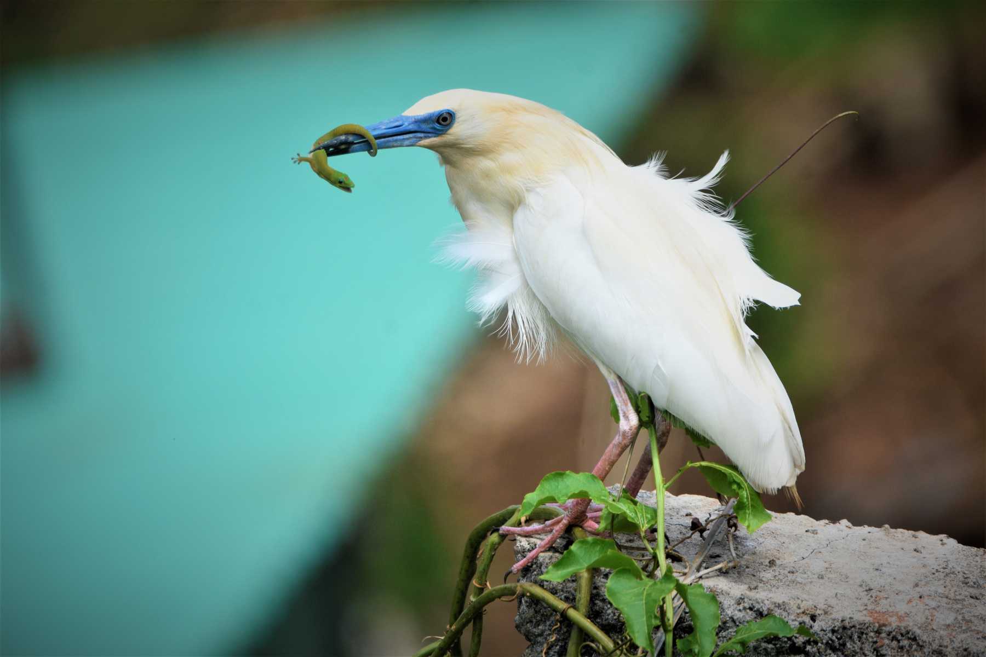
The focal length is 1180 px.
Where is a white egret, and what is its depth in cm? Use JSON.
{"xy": [609, 271], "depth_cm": 64.9}
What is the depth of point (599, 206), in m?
0.665
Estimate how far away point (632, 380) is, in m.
0.645
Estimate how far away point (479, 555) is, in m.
0.652
